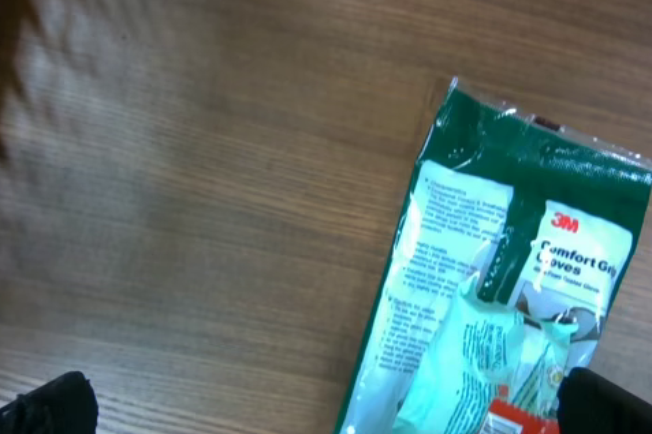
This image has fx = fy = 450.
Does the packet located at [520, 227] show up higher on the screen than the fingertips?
Yes.

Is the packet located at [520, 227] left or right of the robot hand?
Right.

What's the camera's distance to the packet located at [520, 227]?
Roughly 24.1 cm.

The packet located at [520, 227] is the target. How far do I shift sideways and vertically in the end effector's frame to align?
Right: 10.5 cm, then down: 2.8 cm.

